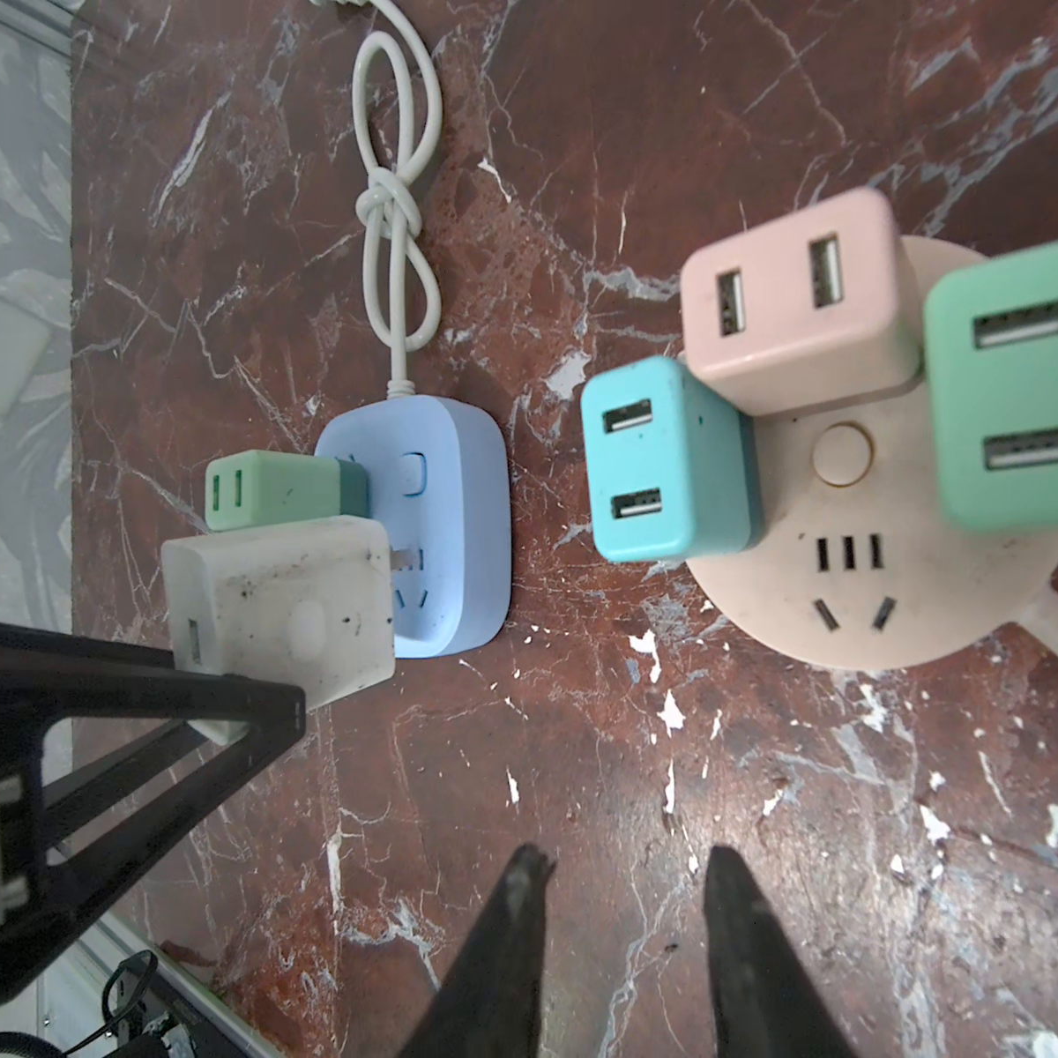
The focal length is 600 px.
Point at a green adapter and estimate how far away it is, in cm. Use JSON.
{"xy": [1024, 321], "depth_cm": 9.4}
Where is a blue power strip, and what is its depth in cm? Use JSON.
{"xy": [424, 446], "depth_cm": 23.2}
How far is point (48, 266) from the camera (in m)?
0.574
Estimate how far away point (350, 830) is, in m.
0.307
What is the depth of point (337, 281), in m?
0.312
